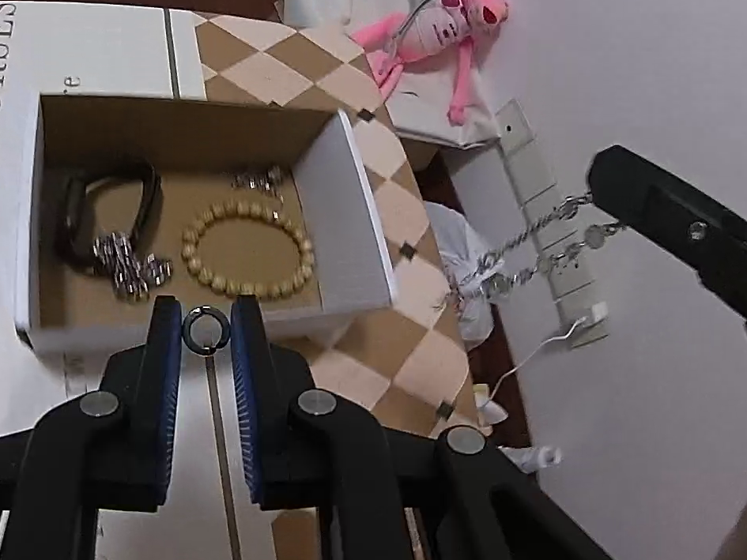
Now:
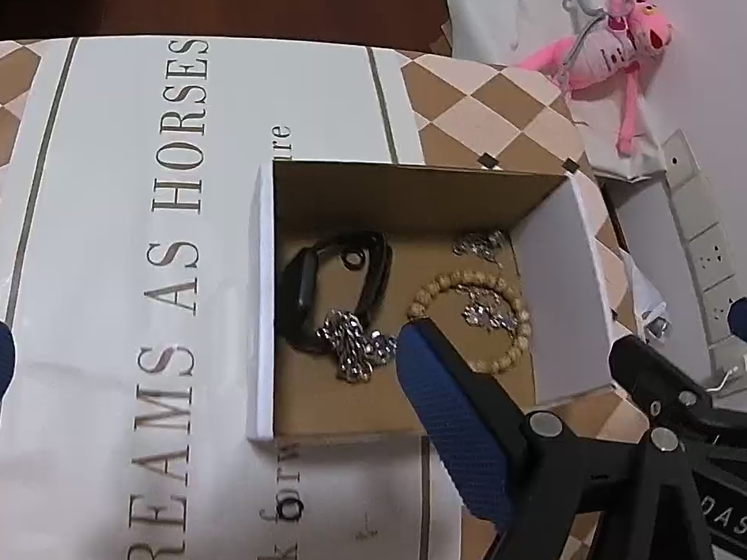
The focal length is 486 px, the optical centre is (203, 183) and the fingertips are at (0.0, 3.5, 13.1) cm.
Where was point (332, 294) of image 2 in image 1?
[106, 220]
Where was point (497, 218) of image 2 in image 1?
[274, 154]
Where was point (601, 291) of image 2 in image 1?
[372, 217]
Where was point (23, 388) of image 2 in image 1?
out of view
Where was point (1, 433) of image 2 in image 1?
out of view
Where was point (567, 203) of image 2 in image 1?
[337, 136]
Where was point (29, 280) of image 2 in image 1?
out of view
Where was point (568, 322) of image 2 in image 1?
[347, 249]
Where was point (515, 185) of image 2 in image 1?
[285, 120]
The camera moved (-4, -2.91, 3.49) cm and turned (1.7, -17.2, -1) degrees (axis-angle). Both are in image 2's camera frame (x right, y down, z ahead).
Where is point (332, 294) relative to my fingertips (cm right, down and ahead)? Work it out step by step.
Same point in image 1: (106, 220)
Lens distortion: too large to triangulate
Depth by eye ≈ 25.4 cm
Right of the camera ≈ 7.1 cm
Down from the camera ≈ 6.1 cm
Offset = (right, down, depth) − fingertips = (7.1, 6.1, 25.4) − (0.0, 3.5, 13.1) = (7.1, 2.6, 12.3) cm
Would closing now pinch that exact spot? no
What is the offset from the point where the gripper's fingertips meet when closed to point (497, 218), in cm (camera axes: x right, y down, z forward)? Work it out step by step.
Same point in image 1: (274, 154)
Lens distortion: too large to triangulate
Depth by eye ≈ 25.3 cm
Right of the camera ≈ 17.7 cm
Down from the camera ≈ 2.1 cm
Offset = (right, down, depth) − fingertips = (17.7, 2.1, 25.3) − (0.0, 3.5, 13.1) = (17.7, -1.4, 12.2) cm
Would closing now pinch that exact spot? no
